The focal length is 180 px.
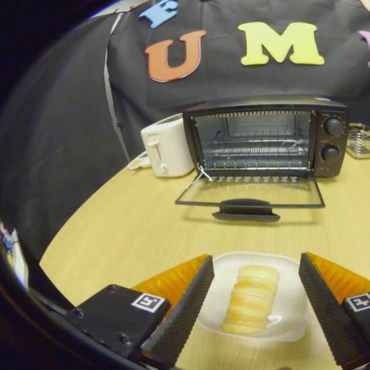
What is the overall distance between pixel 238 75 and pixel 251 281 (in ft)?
2.52

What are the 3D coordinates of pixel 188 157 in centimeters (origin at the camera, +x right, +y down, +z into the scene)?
(0.5, -8.0, 46.6)

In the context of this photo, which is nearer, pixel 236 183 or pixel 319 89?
pixel 236 183

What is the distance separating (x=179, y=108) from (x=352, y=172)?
73.2 cm

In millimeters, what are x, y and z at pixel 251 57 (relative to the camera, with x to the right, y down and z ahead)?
(192, -593, 538)

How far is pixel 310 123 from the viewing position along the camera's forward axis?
25.4 centimetres

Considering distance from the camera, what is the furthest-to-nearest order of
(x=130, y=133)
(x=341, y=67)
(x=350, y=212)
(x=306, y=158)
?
(x=130, y=133), (x=341, y=67), (x=306, y=158), (x=350, y=212)

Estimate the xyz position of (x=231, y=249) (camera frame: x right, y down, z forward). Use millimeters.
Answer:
(64, 110, 252)

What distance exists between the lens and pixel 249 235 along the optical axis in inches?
10.28

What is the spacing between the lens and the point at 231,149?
45.9cm

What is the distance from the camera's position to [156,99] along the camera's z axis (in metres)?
0.79

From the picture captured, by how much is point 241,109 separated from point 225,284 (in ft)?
1.07

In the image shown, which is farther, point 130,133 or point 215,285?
point 130,133

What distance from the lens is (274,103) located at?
266mm

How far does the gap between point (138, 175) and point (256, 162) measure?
0.39 metres

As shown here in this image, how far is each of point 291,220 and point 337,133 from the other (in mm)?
196

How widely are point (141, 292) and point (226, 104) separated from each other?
34.8 centimetres

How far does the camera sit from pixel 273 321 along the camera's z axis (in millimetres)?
137

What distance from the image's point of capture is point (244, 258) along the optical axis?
0.23 meters

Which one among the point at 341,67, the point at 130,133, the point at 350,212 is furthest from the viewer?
the point at 130,133

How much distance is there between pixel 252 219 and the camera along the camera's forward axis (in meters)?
0.27

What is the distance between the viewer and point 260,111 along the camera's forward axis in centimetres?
28.6

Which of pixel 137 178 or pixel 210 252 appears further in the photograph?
pixel 137 178
